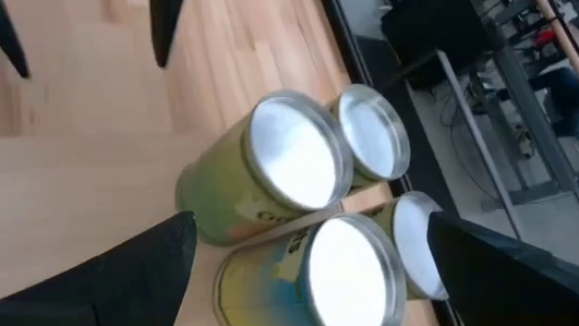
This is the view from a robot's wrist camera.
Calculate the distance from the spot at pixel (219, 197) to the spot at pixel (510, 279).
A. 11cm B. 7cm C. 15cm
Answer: C
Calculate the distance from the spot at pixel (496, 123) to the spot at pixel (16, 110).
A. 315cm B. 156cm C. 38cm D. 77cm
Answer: A
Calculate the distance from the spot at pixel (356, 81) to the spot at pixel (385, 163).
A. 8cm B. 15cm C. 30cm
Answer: C
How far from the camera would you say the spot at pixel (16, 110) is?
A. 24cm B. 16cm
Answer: A
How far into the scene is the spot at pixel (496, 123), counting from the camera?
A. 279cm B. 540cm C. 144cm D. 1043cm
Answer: A
